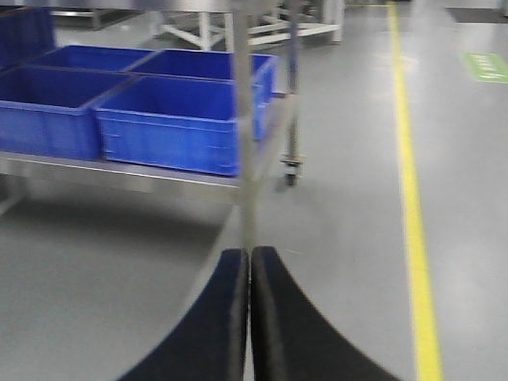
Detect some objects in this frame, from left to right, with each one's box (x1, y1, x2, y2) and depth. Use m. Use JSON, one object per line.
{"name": "blue plastic bin", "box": [30, 46, 153, 72], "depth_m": 1.976}
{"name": "blue plastic bin", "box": [96, 76, 239, 176], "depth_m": 1.270}
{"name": "blue plastic bin", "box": [132, 50, 278, 139], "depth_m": 1.847}

